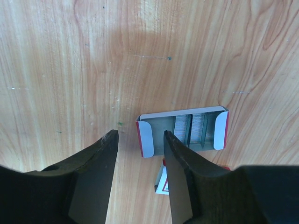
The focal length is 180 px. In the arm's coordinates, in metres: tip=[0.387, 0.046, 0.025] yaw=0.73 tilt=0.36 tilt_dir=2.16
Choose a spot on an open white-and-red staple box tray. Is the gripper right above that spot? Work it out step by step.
Open white-and-red staple box tray: pixel (181, 132)
Going straight down, the gripper lands at: (140, 134)
Gap right in the image ≈ 0.035 m
Gap up in the image ≈ 0.001 m
Image right, in the arm's axes = (cos(yaw), sin(yaw)) = (cos(0.73), sin(0.73)) = (0.745, 0.667)
Image up, in the arm's axes = (-sin(yaw), cos(yaw)) = (-0.667, 0.745)
Move = gap right · image right + gap up · image up = 0.035 · (0.745, 0.667) + 0.001 · (-0.667, 0.745) = (0.025, 0.024) m
Goal = tip + move = (0.387, 0.046) + (0.025, 0.024) = (0.412, 0.070) m
Distance to move = √(0.025² + 0.024²) = 0.035 m
Lined up (within 0.02 m)? 0.035 ≥ 0.02, so no
